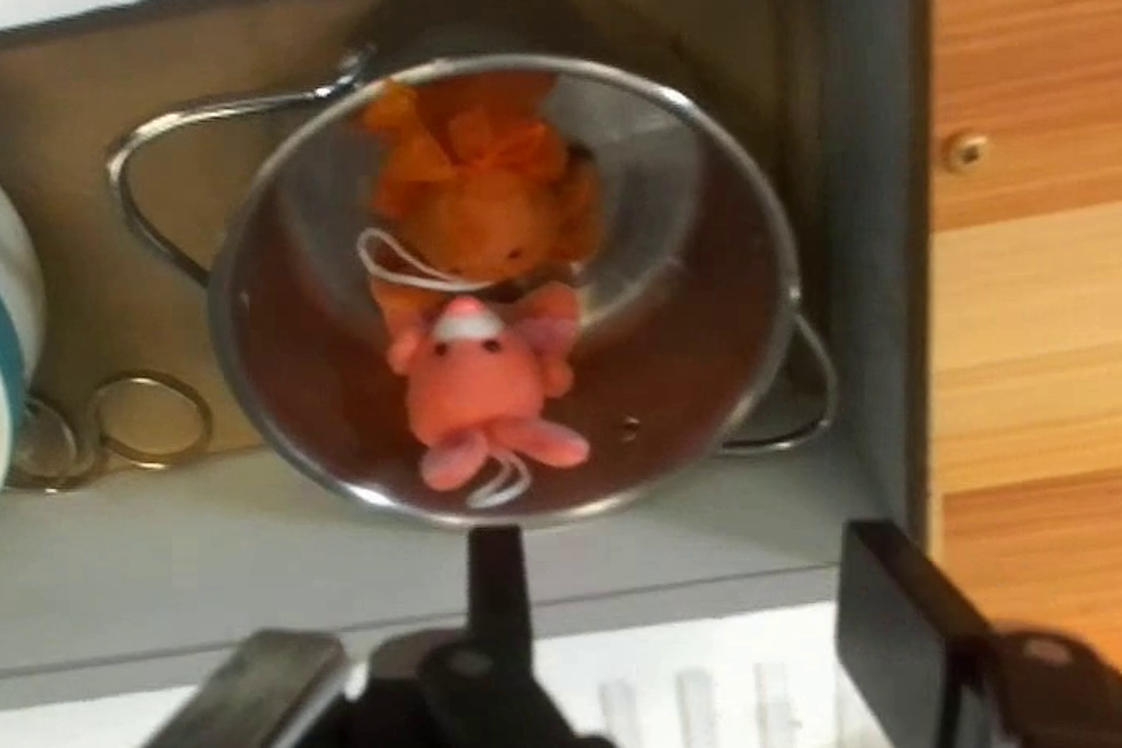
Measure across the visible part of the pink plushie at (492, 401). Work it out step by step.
Physical span: about 5.1 cm
Edges: (479, 302), (506, 501)
Span in pixels = sqrt((506 - 479)^2 + (501 - 302)^2) = 201 px
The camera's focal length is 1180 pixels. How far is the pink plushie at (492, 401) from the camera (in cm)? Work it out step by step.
Distance = focal length * physical span / span in pixels = 1180 * 5.1 / 201 = 29.9 cm
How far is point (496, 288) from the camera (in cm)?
29.7
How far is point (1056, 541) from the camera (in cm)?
25.3
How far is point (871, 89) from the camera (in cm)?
23.4
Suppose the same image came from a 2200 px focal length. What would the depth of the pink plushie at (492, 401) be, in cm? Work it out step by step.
Distance = focal length * physical span / span in pixels = 2200 * 5.1 / 201 = 55.8 cm
